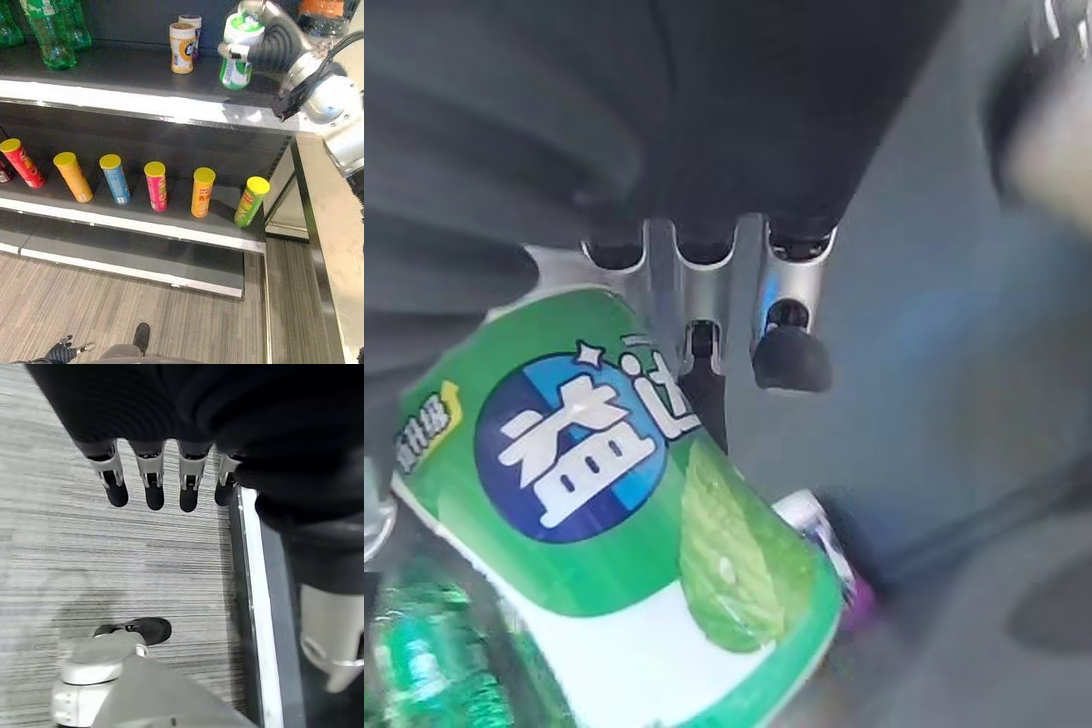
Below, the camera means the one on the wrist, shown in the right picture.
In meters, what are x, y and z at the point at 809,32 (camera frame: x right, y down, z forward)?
(0.009, -0.037, 0.057)

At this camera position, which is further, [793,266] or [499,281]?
[793,266]

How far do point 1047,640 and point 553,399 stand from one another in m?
0.178

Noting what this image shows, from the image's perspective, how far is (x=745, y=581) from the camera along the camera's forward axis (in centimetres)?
8.0

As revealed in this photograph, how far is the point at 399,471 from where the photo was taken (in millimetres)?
78

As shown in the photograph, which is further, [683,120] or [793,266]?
[793,266]

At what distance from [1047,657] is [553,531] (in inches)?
6.45

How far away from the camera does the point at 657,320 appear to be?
0.470ft

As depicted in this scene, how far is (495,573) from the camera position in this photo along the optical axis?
0.075 metres

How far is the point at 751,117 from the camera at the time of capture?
6.8 centimetres

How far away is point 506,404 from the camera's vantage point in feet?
0.260

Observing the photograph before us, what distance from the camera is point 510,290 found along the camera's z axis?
68 millimetres

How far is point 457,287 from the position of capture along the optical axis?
6.2 centimetres

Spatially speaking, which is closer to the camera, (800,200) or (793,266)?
(800,200)

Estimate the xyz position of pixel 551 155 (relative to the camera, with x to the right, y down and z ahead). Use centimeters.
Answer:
(-2.3, -2.7, 6.1)

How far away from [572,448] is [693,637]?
37mm

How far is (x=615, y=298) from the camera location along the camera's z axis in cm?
10.2

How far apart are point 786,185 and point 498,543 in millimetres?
75

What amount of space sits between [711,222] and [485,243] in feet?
0.123

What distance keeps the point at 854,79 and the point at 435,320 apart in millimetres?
63

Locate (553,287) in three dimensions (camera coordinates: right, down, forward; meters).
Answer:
(-0.033, -0.015, 0.090)
